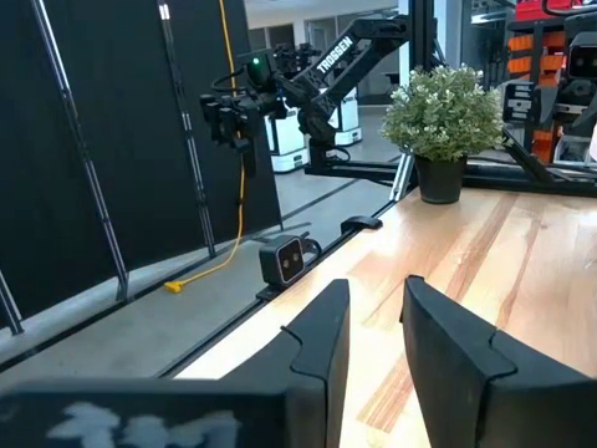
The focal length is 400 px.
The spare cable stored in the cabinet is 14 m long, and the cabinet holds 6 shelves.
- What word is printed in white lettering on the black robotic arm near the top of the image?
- Trossen
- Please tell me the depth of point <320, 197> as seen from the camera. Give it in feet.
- 11.3 feet.
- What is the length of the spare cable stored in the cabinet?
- 14 m
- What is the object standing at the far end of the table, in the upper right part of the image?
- A potted plant
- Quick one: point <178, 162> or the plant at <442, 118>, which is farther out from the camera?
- Point <178, 162>.
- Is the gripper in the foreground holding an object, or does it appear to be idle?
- It appears to be idle
